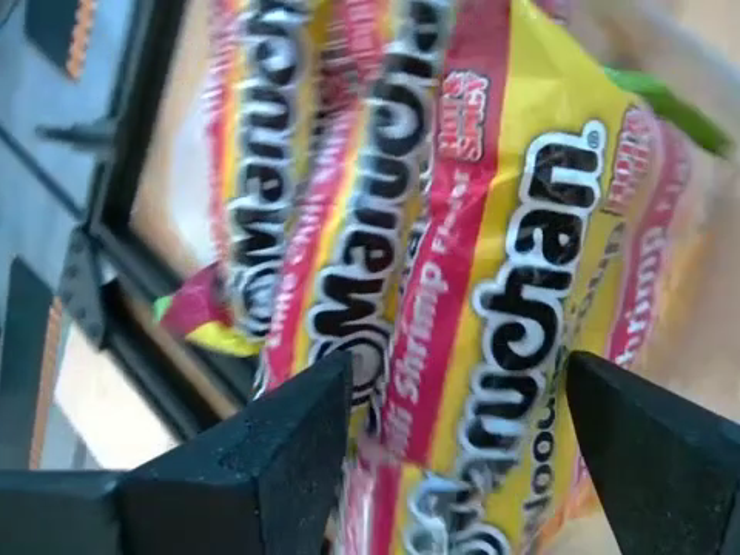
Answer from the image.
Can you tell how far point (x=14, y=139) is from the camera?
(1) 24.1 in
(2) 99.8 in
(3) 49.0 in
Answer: (2)
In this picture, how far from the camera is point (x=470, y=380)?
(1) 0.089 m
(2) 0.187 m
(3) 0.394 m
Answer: (1)
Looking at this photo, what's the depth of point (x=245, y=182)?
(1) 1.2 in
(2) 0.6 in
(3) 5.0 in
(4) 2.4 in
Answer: (3)
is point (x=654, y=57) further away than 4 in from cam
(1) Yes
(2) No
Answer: (1)
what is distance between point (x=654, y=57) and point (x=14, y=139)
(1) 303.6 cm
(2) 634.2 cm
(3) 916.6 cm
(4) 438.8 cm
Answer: (1)
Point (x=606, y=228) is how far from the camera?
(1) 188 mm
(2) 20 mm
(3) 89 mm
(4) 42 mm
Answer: (3)
